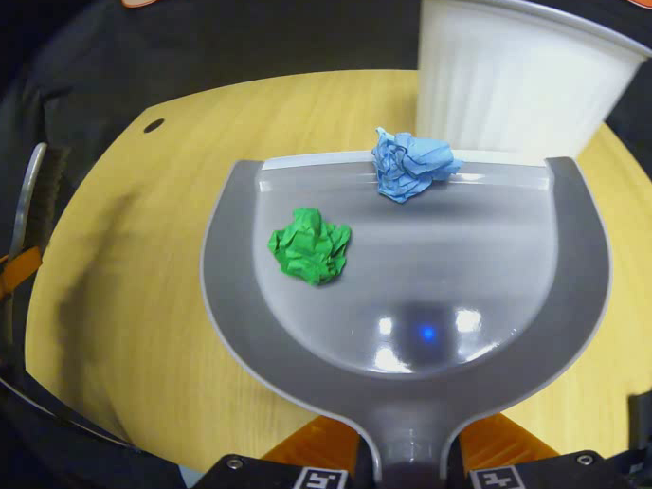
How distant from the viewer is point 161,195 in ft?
0.908

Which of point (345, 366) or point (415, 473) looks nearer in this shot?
point (415, 473)

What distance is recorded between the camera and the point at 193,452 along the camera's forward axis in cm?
13.8

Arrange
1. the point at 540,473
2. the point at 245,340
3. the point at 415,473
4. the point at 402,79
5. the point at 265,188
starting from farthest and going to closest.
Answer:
the point at 402,79 → the point at 265,188 → the point at 245,340 → the point at 415,473 → the point at 540,473

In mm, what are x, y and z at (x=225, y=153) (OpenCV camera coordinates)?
(-108, -107, 301)

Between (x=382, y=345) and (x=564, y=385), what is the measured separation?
0.122 meters

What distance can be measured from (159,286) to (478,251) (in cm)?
21.4

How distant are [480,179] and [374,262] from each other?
80mm

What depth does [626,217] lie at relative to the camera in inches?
7.83

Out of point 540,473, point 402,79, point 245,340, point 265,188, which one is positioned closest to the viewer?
point 540,473

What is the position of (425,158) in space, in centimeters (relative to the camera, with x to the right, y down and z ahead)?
(4.8, -5.0, 14.7)

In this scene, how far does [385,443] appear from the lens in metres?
0.085

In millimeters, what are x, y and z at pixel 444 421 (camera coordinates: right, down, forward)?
(40, 71, 88)

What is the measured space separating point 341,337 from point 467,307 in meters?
0.064

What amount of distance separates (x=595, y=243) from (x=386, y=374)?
0.406 ft

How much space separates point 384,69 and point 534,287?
1.453 ft

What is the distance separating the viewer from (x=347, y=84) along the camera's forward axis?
378 mm

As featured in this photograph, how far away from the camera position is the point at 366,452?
0.082m

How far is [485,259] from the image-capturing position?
0.141 m

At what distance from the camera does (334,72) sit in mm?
419

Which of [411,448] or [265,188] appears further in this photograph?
[265,188]

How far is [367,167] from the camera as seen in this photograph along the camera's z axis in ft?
0.568
